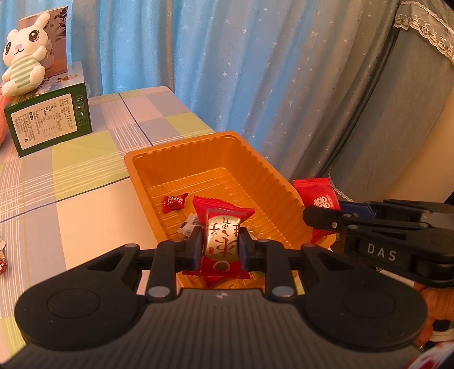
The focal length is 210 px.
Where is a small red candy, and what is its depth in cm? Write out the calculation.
Location: (174, 202)
Edges: (162, 205), (185, 201)
Span in pixels = sqrt((185 - 162)^2 + (205 - 201)^2) = 23 px
Physical span ≈ 3.7 cm
Depth = focal length * physical span / span in pixels = 210 * 3.7 / 23 = 33.8 cm
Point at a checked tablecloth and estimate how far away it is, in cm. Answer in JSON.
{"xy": [84, 158], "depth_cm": 36.4}
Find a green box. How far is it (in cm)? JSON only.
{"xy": [48, 119], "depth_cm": 32.8}
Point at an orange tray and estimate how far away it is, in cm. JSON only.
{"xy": [176, 151], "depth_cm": 34.9}
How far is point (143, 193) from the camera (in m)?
0.260
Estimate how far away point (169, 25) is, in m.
0.514
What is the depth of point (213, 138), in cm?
38.1
